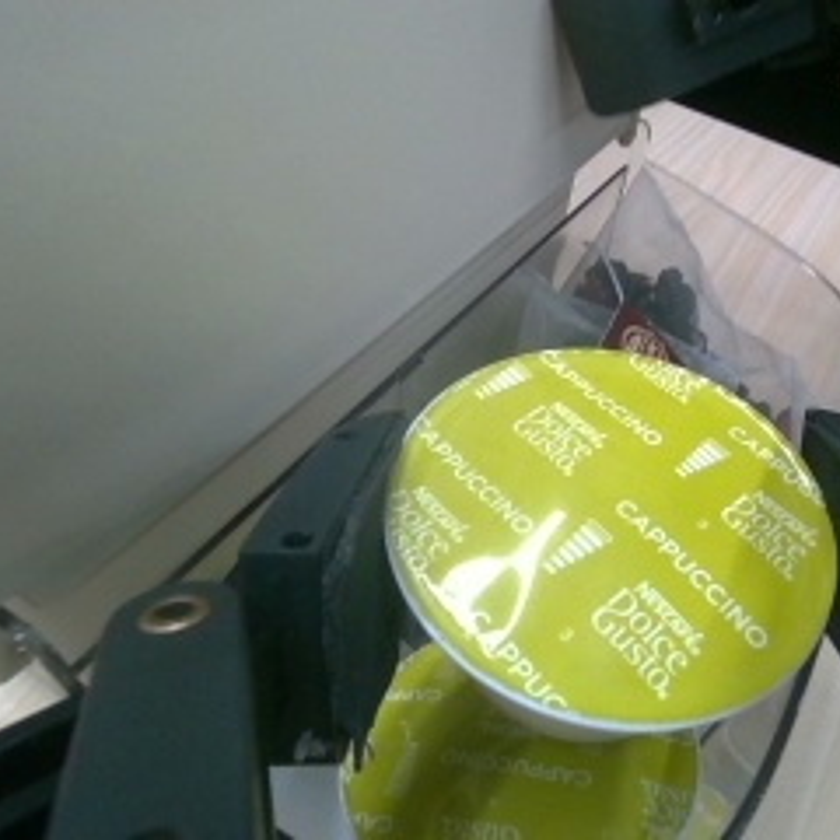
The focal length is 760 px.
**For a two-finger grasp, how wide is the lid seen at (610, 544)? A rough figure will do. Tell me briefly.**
Around 47 mm across.

